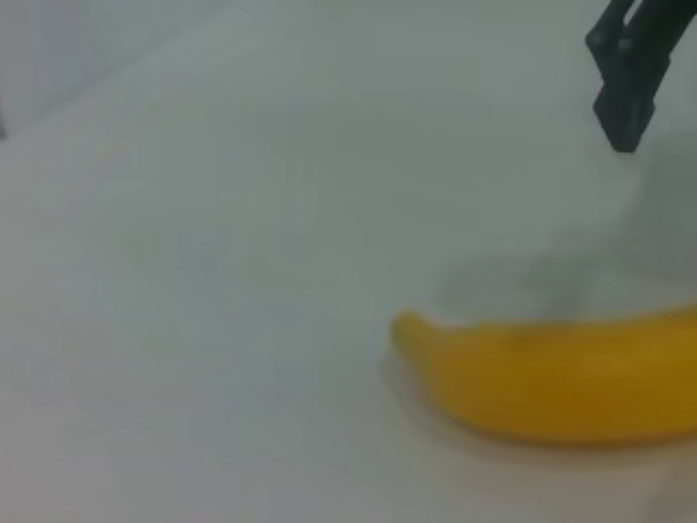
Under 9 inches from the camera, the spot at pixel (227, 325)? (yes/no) No
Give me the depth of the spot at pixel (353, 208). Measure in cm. 55.7 centimetres
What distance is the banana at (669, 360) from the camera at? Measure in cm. 39.6 centimetres
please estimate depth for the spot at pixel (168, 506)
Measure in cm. 39.0 centimetres
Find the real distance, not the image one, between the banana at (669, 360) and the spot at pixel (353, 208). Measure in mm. 193 millimetres
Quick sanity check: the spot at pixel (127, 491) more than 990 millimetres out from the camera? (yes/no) No
